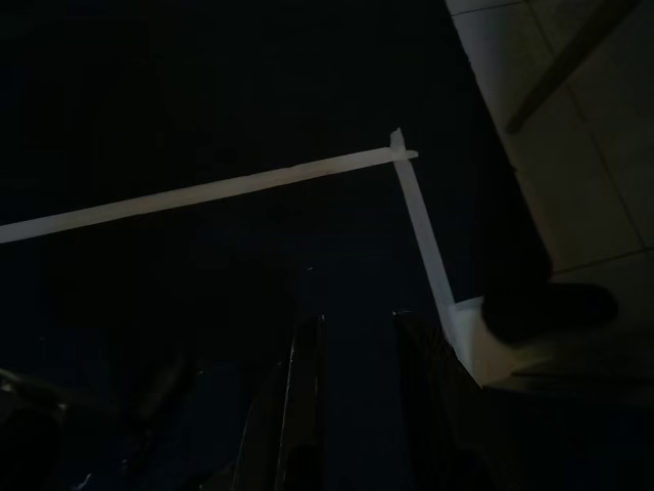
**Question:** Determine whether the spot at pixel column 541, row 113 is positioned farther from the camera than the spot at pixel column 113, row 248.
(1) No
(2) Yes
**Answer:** 2

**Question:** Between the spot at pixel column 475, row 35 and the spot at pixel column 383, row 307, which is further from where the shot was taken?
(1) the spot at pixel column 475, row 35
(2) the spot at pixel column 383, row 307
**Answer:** 1

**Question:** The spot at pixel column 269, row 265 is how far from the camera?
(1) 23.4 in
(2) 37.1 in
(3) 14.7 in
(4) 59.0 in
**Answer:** 1

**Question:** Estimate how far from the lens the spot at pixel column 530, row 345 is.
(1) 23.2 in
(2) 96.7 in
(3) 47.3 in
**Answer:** 1

